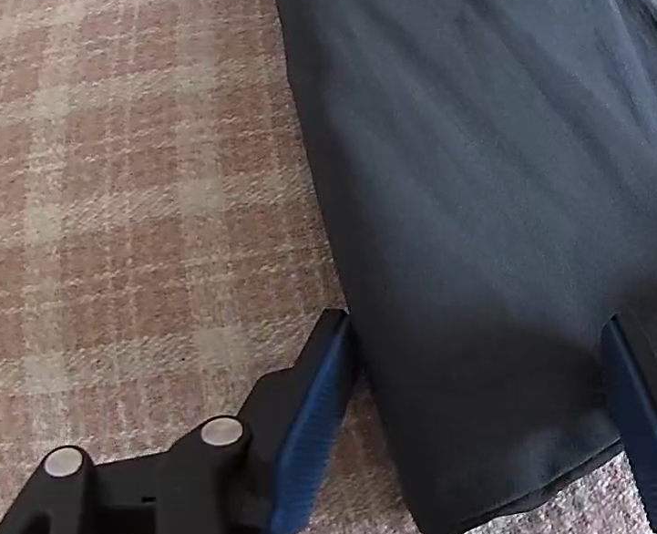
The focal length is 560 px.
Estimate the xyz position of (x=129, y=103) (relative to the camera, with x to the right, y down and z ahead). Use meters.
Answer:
(-0.064, -0.047, 0.161)

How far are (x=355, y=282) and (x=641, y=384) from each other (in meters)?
0.07

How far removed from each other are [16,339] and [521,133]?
0.15m

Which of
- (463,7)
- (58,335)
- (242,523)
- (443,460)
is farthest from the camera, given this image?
(463,7)

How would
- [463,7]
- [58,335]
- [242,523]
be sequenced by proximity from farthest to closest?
[463,7], [58,335], [242,523]

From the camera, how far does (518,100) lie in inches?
5.90

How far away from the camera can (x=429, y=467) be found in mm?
116

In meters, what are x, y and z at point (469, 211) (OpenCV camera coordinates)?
(0.035, -0.014, 0.137)

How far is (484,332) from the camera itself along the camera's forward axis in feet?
0.42

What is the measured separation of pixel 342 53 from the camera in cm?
15.0

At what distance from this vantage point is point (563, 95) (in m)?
0.15

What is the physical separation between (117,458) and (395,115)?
0.12 meters

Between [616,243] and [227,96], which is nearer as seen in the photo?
[616,243]

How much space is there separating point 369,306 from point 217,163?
6.1 centimetres

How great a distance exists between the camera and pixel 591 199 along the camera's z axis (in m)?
0.14

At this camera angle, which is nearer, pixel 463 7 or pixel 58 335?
pixel 58 335

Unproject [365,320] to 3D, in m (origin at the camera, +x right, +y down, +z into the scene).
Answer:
(0.008, 0.012, 0.130)

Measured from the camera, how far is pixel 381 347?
0.13 m

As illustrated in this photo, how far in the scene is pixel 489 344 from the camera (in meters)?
0.13

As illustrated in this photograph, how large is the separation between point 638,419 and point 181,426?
10.2 cm

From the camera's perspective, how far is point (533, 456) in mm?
114

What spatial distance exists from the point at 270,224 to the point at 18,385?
0.09 m
